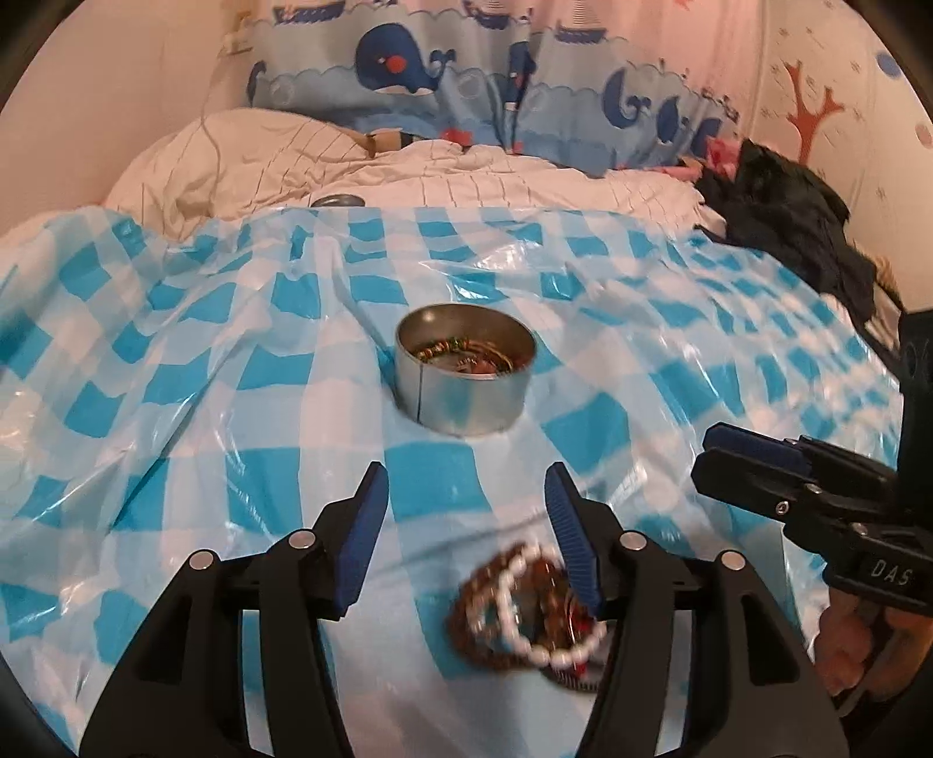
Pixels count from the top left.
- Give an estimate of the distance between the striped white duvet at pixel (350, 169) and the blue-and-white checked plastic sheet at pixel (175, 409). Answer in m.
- It comes to 0.707 meters.
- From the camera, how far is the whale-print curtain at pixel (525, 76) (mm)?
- Estimated at 726 millimeters.
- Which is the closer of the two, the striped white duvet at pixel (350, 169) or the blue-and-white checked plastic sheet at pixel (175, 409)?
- It looks like the blue-and-white checked plastic sheet is nearer.
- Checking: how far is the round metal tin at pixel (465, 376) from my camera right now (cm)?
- It's roughly 21.3 centimeters from the lens.
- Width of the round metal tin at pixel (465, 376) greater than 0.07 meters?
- yes
